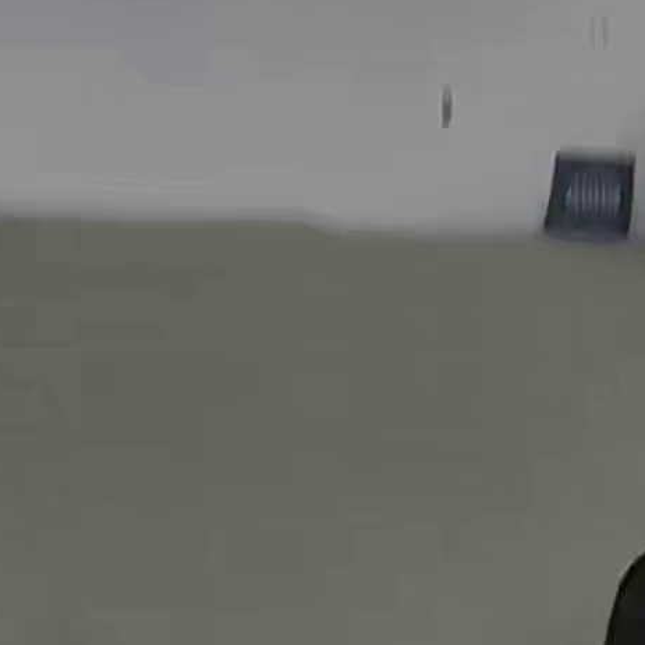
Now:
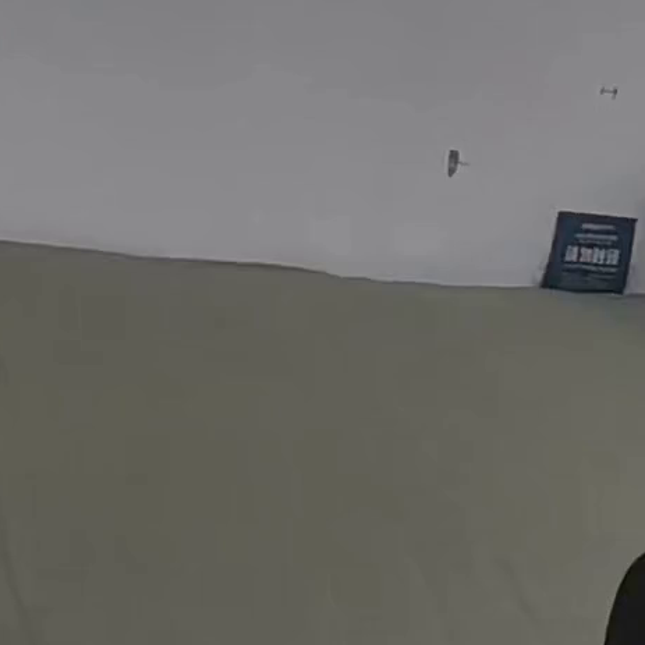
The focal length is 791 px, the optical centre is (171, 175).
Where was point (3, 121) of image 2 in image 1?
[3, 93]
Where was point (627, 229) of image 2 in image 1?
[627, 168]
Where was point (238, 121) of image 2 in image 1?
[233, 80]
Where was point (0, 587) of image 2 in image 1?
[7, 517]
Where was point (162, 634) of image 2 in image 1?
[165, 555]
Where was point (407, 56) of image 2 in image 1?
[396, 7]
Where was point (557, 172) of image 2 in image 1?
[553, 113]
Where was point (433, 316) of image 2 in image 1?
[436, 261]
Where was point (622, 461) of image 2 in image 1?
[625, 387]
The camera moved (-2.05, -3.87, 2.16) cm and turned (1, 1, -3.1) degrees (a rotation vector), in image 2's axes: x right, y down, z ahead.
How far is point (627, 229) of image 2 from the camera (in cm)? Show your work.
In image 1: (627, 168)
Lens distortion: too large to triangulate
Depth: about 128.7 cm
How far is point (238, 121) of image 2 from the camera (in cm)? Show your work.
In image 1: (233, 80)
Lens distortion: small
Corrected for the turn = (233, 80) rotated by (-1, -1, 3.1) degrees = (224, 97)
Parallax in y = 97 - 121 = -24 px
Pixels from centre = 97 - 175 = -78 px
Depth = (focal length * move down - pixels from centre * move ahead) / parallax = (791 * (-3.87) - (-78) * 2.16) / (-24) = (-3061.17 - (-168.48)) / (-24) = -2892.69 / (-24) = 120.5 cm
